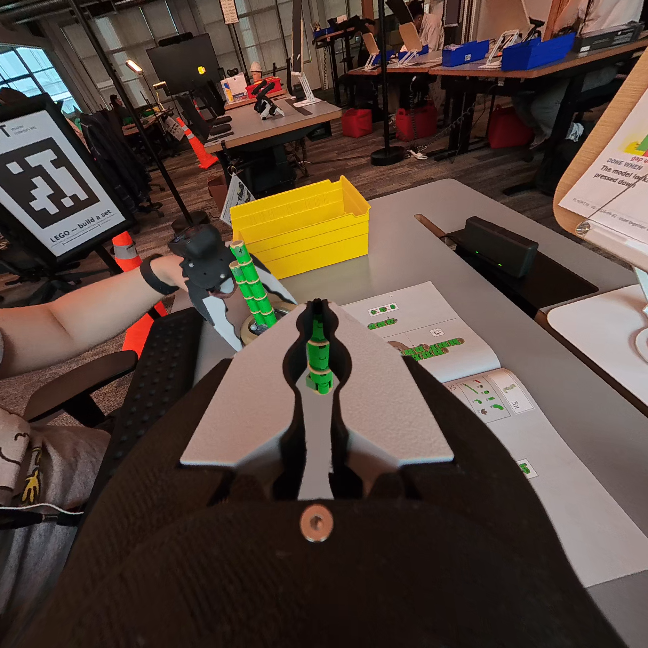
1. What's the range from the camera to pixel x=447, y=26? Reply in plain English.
Around 3.095 meters.
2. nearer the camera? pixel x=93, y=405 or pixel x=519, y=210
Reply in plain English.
Pixel x=93, y=405, it seems.
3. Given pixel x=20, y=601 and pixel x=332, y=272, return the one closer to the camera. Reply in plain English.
Pixel x=20, y=601 is in front.
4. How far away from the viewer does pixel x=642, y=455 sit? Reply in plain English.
Somewhere near 0.260 meters.
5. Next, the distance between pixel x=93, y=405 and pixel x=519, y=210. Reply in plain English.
The distance is about 2.438 meters.
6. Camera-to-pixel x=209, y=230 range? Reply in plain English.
Approximately 0.317 meters.
